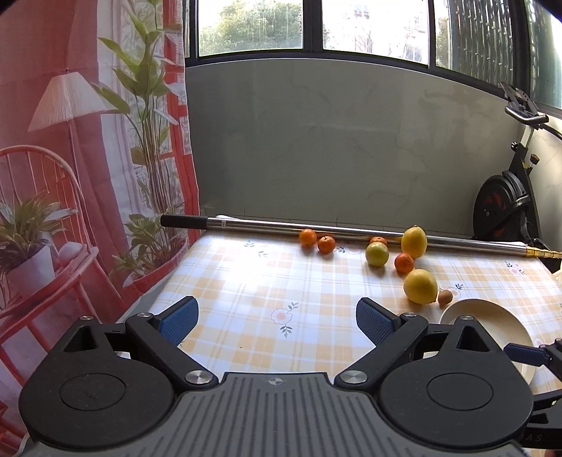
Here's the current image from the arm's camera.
1. Please give distance of the plate @ (491, 316) from the printed curtain @ (88, 158). Answer in inches. Leave out the unit.
37.1
2. How far from the camera would you say the printed curtain @ (88, 158) is (inches)? Leave out the unit.
20.9
3. Work out how far the plate @ (491, 316) is from the camera's viewpoint. Answer in inches. Leave out the unit.
12.7
4. So how far away from us is the spot at (283, 134) in this picture (inches)? Leave out the unit.
55.6
5. Give me the depth of the spot at (229, 32). Answer in inches. Leave out the unit.
49.6
